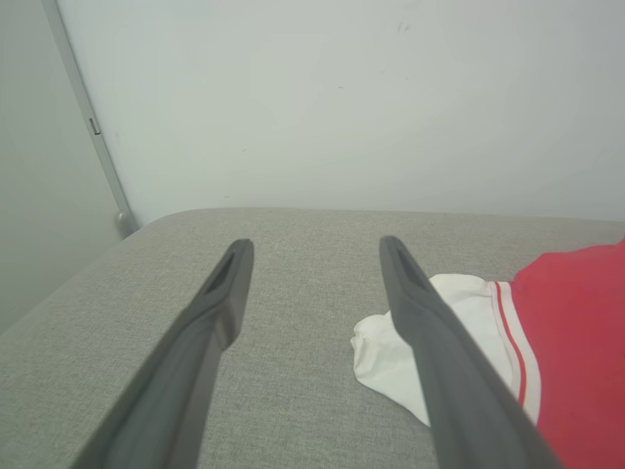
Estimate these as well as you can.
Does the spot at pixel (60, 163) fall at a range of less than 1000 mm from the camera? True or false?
True
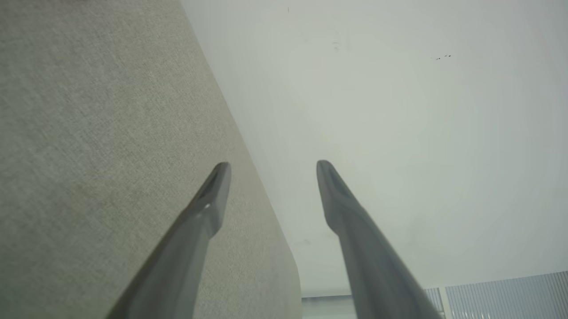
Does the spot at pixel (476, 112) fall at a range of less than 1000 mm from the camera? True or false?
True
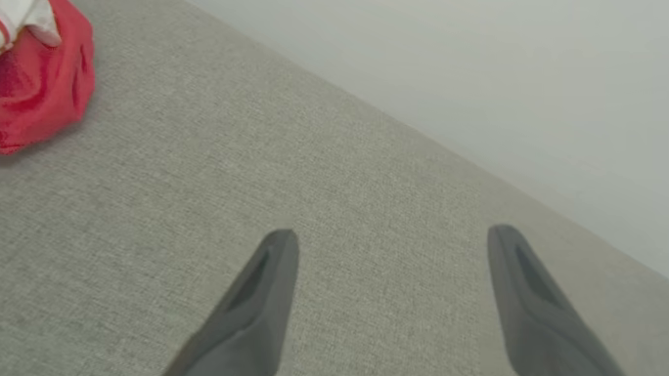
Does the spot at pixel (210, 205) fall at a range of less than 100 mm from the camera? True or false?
False
